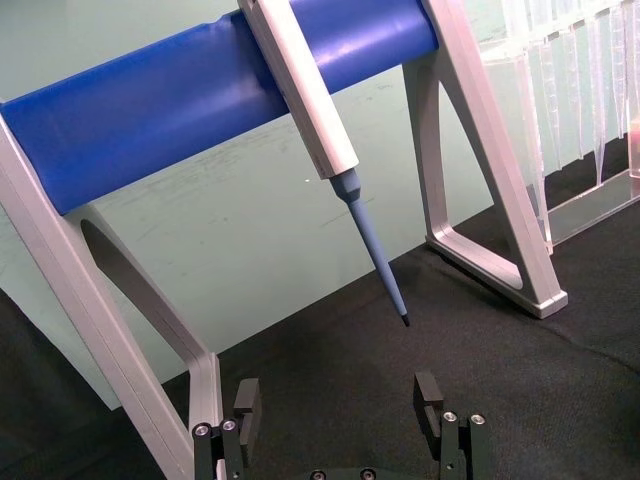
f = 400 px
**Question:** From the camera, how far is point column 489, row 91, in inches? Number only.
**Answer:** 10.5

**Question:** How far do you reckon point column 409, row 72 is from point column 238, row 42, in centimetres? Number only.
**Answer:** 14.9

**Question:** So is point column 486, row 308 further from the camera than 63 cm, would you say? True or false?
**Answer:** False.

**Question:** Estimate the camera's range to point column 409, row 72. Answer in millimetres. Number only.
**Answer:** 320

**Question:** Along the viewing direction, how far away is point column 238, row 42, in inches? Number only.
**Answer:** 9.3

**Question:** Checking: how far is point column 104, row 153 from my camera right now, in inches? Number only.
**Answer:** 9.2

